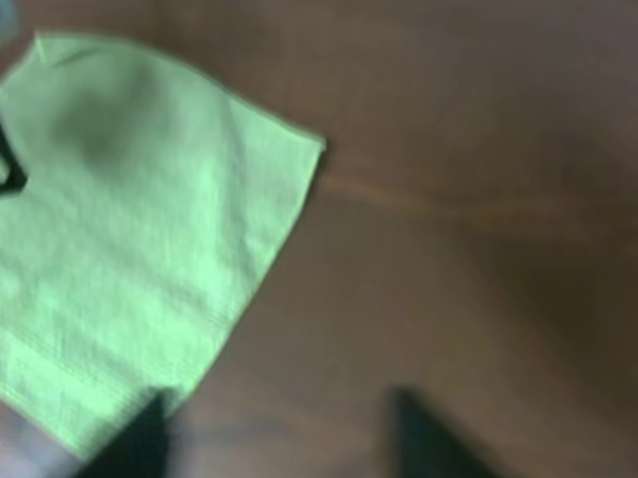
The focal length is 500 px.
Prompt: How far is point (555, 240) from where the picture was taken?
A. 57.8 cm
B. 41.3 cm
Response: B

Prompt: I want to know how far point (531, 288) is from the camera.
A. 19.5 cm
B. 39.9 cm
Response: B

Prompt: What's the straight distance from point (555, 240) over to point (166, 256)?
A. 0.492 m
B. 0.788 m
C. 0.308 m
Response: C

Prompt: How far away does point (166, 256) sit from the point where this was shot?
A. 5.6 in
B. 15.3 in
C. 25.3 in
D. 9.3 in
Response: B

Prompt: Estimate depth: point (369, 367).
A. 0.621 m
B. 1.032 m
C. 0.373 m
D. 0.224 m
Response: C

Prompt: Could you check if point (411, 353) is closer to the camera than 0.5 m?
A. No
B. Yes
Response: B

